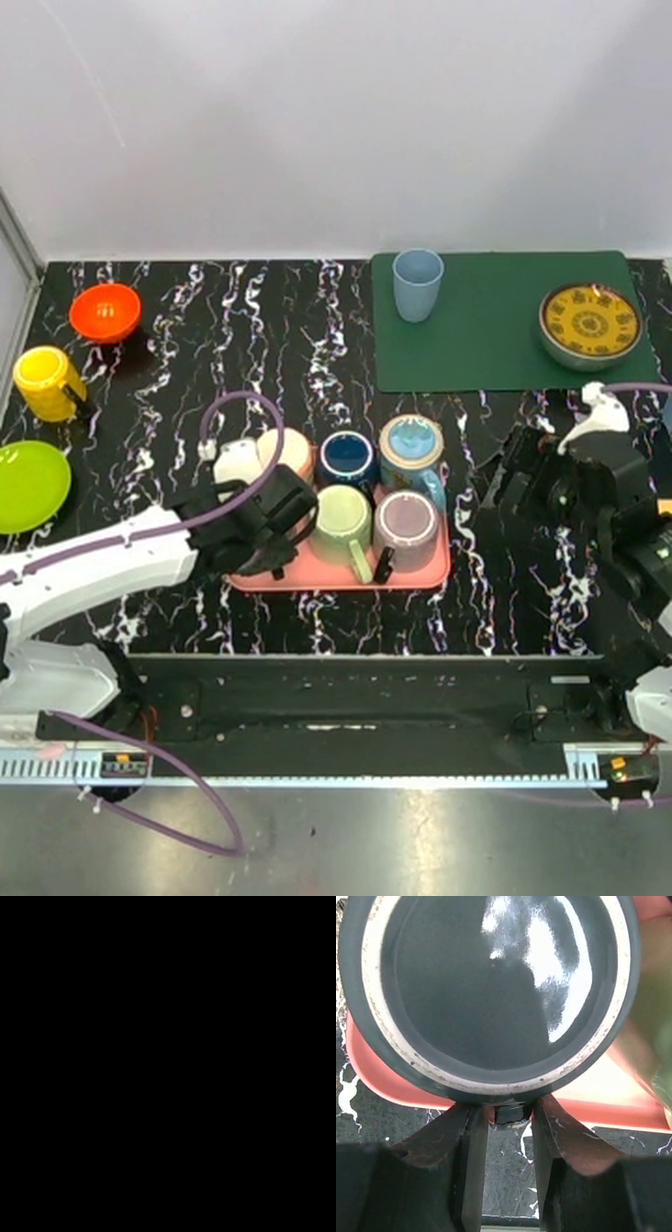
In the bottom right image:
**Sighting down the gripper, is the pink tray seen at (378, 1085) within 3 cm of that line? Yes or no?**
no

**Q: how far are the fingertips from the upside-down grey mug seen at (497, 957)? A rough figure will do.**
7 cm.

